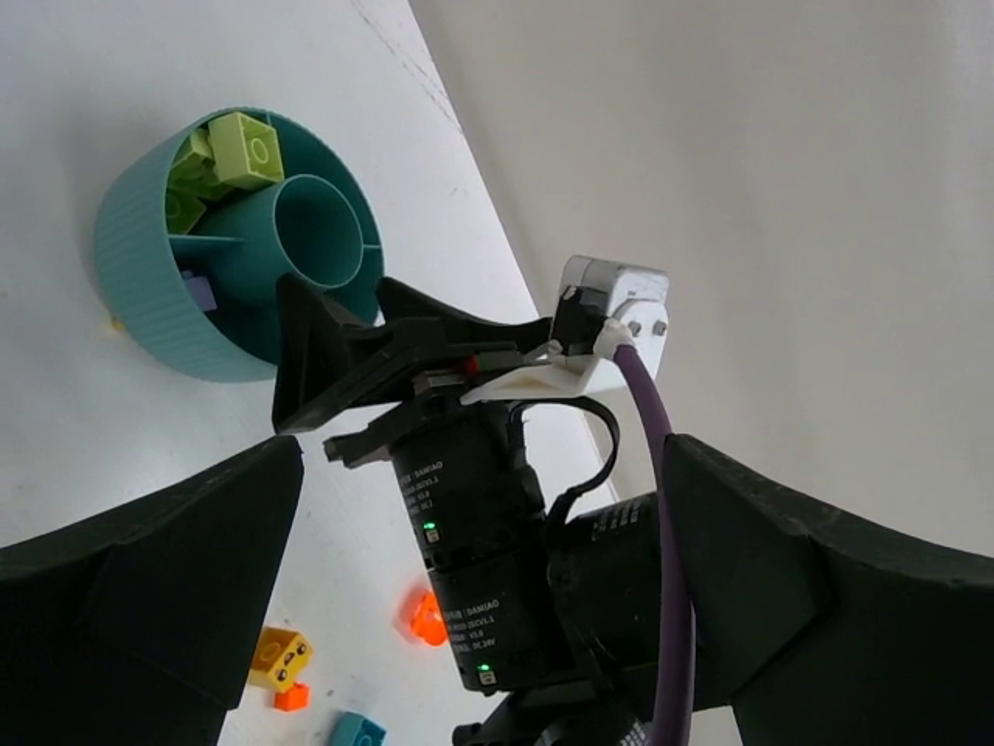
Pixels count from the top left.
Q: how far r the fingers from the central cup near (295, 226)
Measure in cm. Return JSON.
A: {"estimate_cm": 28.3}
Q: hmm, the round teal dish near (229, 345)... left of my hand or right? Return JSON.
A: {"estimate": "left"}
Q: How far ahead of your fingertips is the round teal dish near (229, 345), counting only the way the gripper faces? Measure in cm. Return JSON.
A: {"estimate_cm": 13.2}
